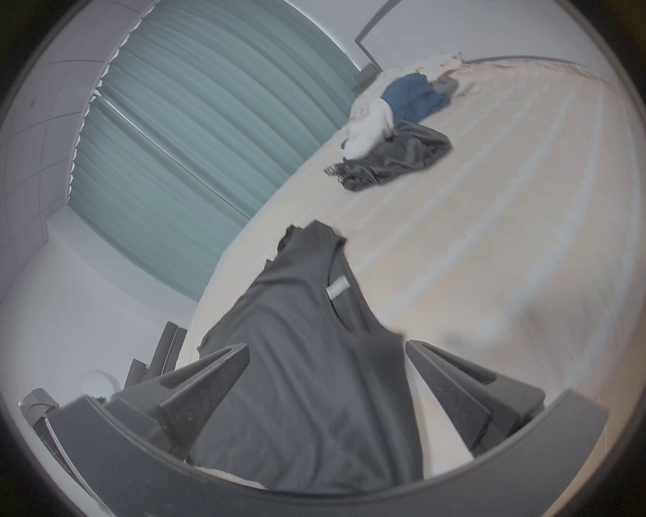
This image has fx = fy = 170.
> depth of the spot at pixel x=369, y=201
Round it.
Roughly 31 centimetres.
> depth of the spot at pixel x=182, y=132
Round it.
Roughly 105 centimetres.
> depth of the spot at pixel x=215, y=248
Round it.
Roughly 183 centimetres.
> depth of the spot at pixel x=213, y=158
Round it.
Roughly 127 centimetres.
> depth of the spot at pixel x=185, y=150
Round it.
Roughly 116 centimetres.
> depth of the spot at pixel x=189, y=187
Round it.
Roughly 137 centimetres.
